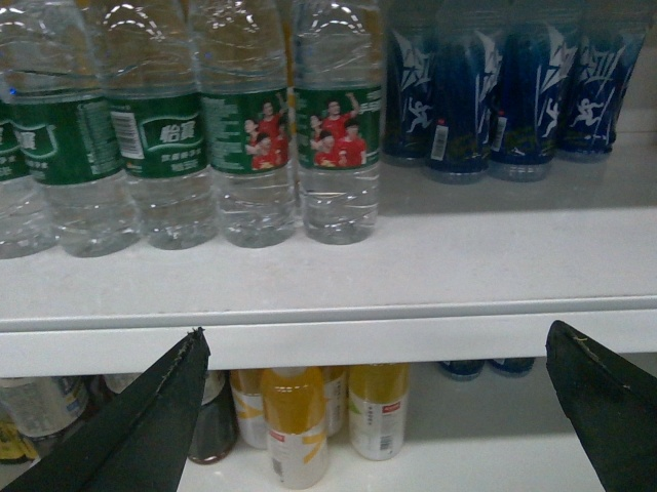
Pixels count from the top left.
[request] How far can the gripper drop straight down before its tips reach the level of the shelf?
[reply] I'd estimate 8.9 cm.
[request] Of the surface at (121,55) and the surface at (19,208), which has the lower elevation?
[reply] It's the surface at (19,208).
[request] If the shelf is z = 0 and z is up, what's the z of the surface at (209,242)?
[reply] It's 0.0 cm up.
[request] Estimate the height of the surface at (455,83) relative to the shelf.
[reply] It's 10.1 cm up.
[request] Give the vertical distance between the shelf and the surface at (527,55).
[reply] It's 12.5 cm up.
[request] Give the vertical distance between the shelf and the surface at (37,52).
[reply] Its height is 14.3 cm.
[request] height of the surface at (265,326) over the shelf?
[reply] It's 0.0 cm up.
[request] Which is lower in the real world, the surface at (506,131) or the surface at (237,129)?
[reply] The surface at (506,131) is lower.
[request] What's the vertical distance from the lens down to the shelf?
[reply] It's 16.0 cm up.
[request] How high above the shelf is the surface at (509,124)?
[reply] Its height is 5.9 cm.
